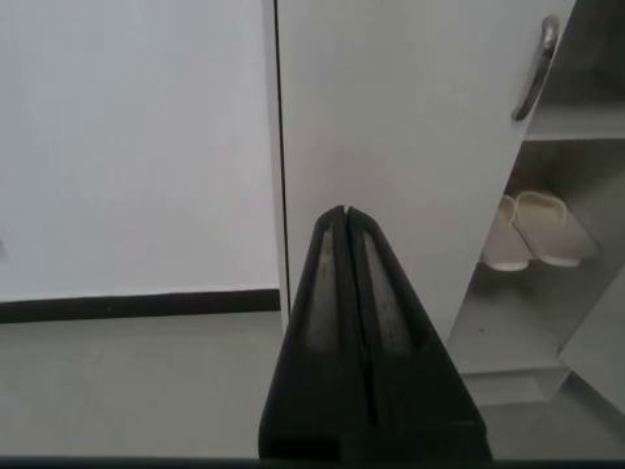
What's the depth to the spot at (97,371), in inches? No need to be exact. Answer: 32
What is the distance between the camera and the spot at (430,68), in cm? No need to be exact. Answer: 34
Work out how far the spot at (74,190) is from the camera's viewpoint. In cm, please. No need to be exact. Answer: 70
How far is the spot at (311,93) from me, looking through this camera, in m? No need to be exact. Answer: 0.34
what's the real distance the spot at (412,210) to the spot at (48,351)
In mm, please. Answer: 792
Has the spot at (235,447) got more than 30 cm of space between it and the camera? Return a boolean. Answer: true
